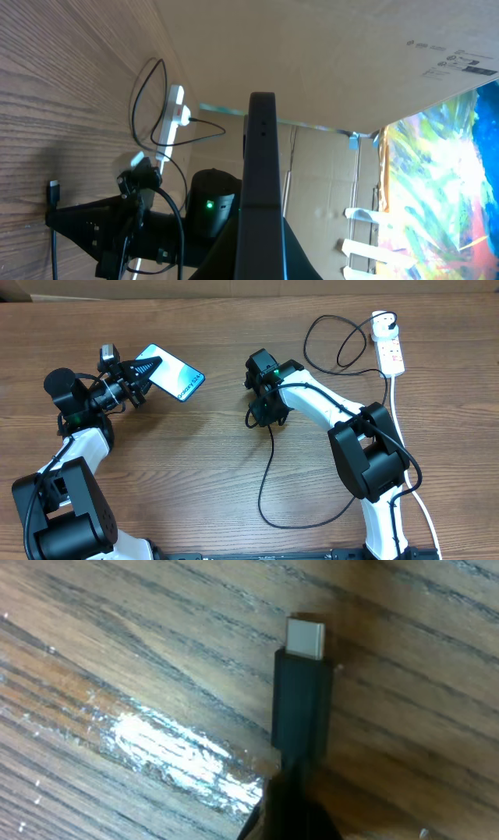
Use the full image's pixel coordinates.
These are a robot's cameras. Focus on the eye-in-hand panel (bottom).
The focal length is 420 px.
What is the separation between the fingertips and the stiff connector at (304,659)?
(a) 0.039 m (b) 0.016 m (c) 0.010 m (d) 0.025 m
(a)
